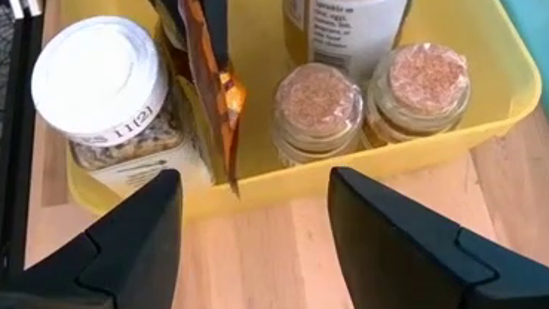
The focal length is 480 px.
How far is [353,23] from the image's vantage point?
0.20m

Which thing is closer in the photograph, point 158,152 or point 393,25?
point 158,152

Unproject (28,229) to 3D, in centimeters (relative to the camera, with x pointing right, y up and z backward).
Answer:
(-13.0, -4.0, -24.7)

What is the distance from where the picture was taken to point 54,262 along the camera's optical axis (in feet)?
0.21

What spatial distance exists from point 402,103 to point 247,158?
0.09 m

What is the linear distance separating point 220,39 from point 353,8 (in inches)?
2.15

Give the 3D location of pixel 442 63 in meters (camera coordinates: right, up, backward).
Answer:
(0.067, 0.037, -0.202)

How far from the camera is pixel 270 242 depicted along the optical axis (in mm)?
240

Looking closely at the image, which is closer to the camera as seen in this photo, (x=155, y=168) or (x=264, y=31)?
(x=155, y=168)

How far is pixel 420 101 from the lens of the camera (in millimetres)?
197

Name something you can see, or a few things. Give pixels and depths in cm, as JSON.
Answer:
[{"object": "thin orange packet", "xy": [204, 72], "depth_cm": 17.0}, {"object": "white-lidded jar", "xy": [97, 85], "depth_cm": 15.1}, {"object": "yellow bin", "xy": [499, 77], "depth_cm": 20.2}]

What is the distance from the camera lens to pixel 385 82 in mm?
204

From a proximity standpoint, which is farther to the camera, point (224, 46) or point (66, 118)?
point (224, 46)

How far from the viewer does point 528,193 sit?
242 mm

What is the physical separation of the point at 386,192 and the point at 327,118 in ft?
0.34

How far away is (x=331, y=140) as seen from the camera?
195mm

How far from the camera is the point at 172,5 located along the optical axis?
6.52 inches
